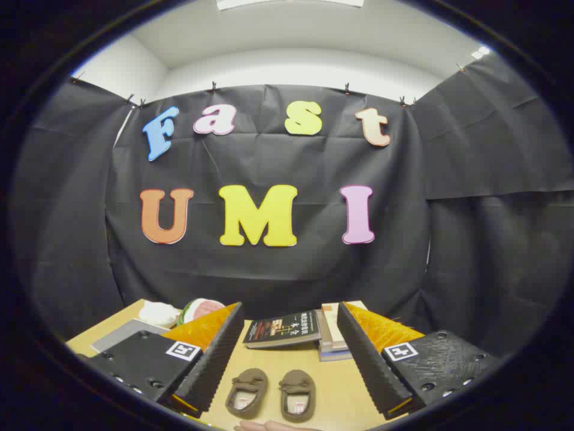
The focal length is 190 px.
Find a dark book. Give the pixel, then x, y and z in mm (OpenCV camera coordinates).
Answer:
[282,329], at (-22, 446, 549)

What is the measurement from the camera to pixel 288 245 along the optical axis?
84.9 cm

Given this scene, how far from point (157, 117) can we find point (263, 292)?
127.6cm

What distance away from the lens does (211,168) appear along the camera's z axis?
845 mm

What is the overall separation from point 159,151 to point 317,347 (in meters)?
1.239

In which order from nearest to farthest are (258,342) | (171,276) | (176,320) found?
(258,342) < (176,320) < (171,276)

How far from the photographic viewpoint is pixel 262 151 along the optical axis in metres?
0.865

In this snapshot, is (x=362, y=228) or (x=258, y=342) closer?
(x=258, y=342)

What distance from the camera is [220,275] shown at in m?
0.823

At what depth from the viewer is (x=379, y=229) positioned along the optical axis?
0.853m

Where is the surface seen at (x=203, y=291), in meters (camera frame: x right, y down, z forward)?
(-0.416, 0.424, 0.813)

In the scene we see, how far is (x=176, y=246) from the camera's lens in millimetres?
820

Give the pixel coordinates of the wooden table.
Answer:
(269,366)

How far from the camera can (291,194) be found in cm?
86.5

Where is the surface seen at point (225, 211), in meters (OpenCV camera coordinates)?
(-0.279, -0.024, 0.848)

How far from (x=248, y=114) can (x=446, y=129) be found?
1059mm

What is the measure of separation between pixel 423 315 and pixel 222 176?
132.8 cm

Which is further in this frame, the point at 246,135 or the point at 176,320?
the point at 246,135

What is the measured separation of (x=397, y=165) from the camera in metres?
0.861
